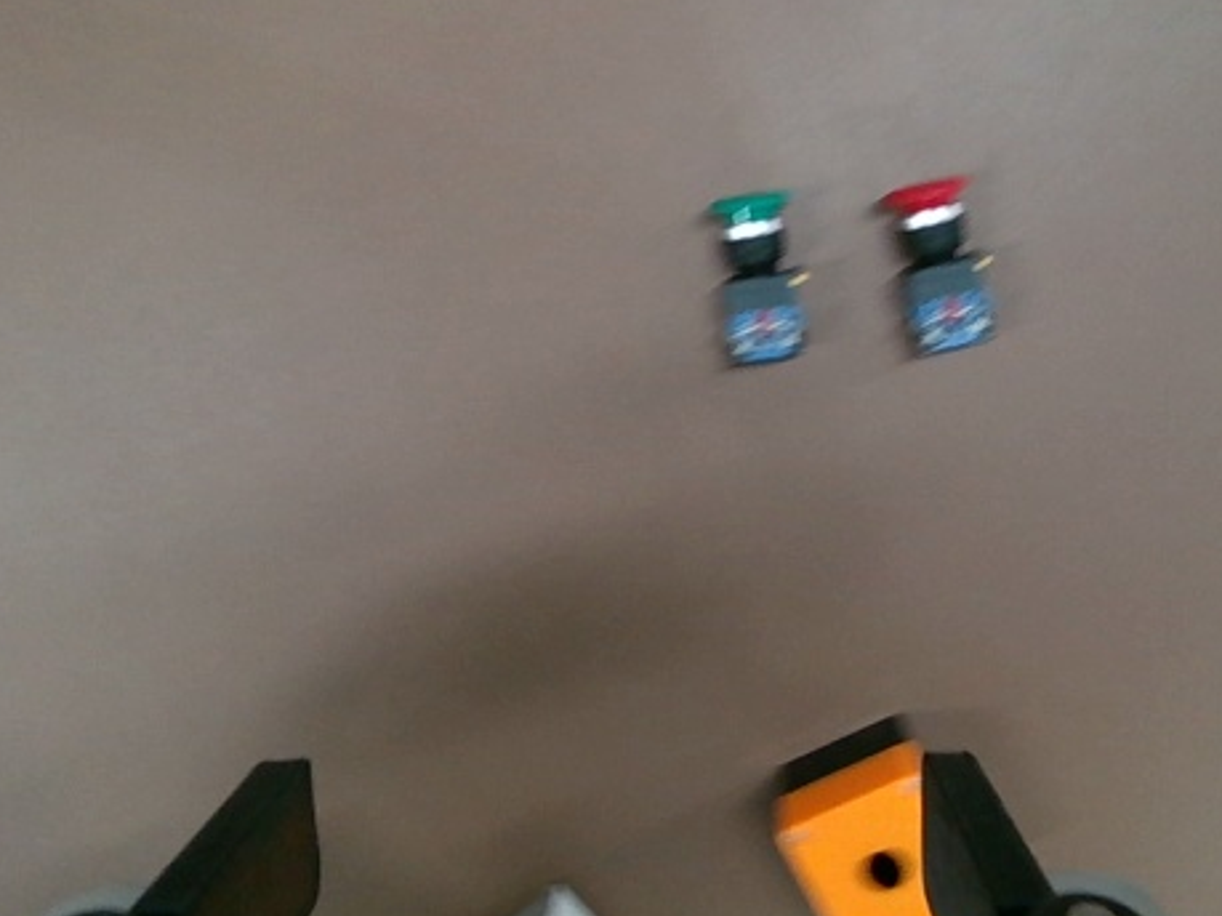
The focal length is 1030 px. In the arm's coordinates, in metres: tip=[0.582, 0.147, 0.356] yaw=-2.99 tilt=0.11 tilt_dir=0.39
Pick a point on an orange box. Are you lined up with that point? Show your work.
Orange box: pixel (850, 808)
Going straight down, the gripper lands at: (734, 415)
Offset right in the image ~ 0.056 m
Offset up in the image ~ -0.177 m
Image right, in the arm's axes = (cos(yaw), sin(yaw)) = (cos(-2.99), sin(-2.99)) = (-0.989, -0.151)
Image up, in the arm's axes = (-sin(yaw), cos(yaw)) = (0.151, -0.989)
Move = offset right * image right + offset up * image up = 0.056 * (-0.989, -0.151) + (-0.177) * (0.151, -0.989) = (-0.082, 0.167) m
Target = tip + move = (0.582, 0.147) + (-0.082, 0.167) = (0.500, 0.314) m
Distance to move = sqrt((-0.082)**2 + 0.167**2) = 0.186 m
Lined up (within 0.02 m)? 0.186 >= 0.02, so no
